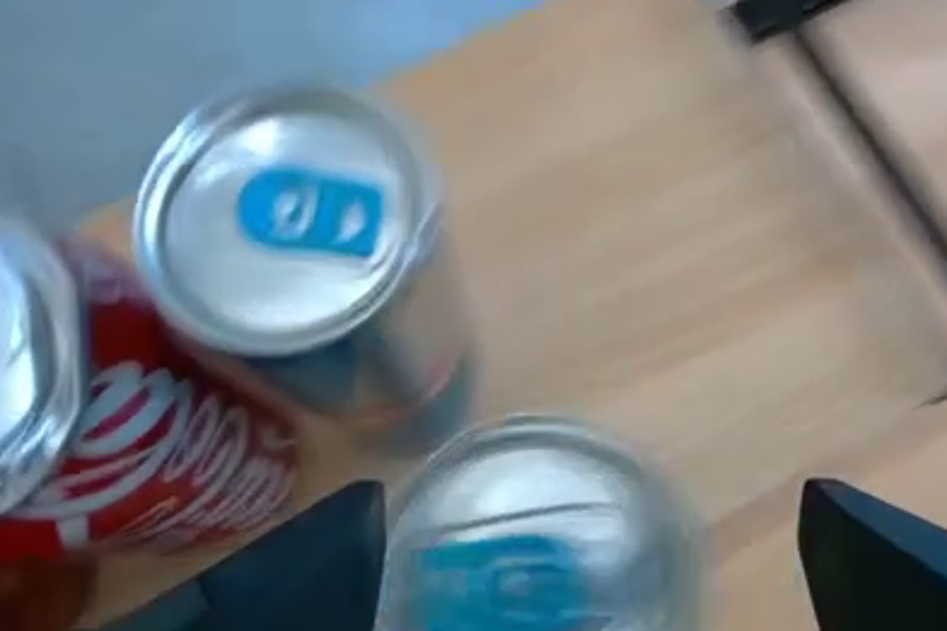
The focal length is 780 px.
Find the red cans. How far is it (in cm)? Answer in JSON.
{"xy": [1, 419], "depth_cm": 13.2}
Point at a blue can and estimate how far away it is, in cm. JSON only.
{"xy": [518, 571], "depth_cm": 12.2}
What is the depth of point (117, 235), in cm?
28.5
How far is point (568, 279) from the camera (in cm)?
27.1
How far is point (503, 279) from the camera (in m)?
0.271
